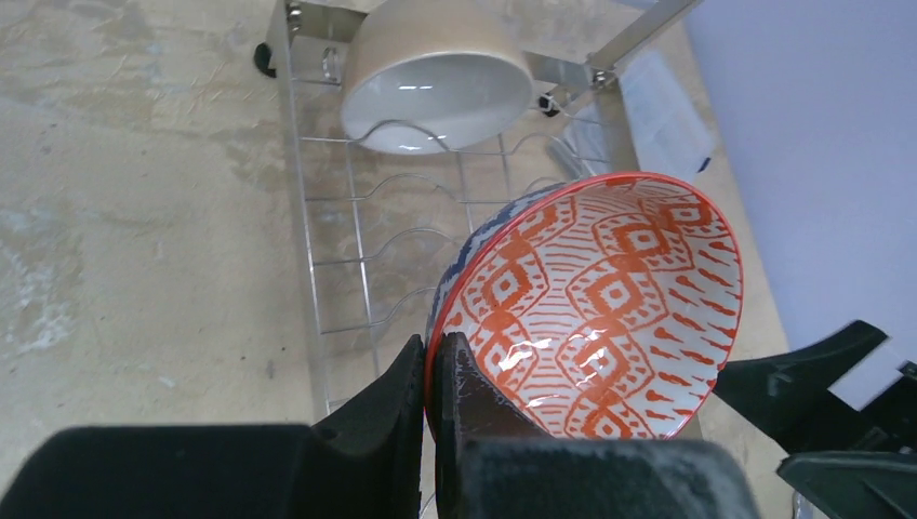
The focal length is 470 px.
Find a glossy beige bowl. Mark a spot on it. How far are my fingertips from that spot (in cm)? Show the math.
Where the fingertips would meet: pixel (441, 342), depth ≈ 14.8 cm
Glossy beige bowl: pixel (437, 76), depth ≈ 28.8 cm
Ahead = object depth - fingertip depth = 28.8 - 14.8 = 14.0 cm
Right of the fingertips ≈ -1.0 cm
Down from the fingertips ≈ -14.1 cm
Total distance = √(ahead² + right² + down²) = √(14.0² + (-1.0)² + (-14.1)²) = 19.9 cm
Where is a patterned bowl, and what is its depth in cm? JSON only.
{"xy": [590, 289], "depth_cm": 18.8}
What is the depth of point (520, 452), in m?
0.033
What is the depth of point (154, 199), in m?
0.265
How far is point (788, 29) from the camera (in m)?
0.579
